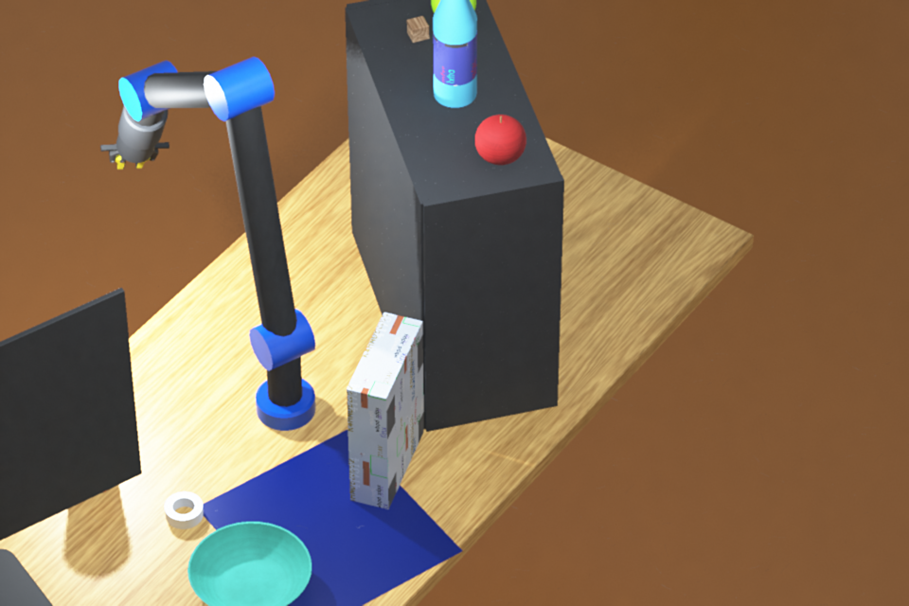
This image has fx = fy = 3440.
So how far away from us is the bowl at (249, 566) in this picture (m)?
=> Around 4.8 m.
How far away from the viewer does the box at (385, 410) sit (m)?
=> I'd say 4.7 m.
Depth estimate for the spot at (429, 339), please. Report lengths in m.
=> That's 4.8 m.
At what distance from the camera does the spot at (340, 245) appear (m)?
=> Around 5.2 m.
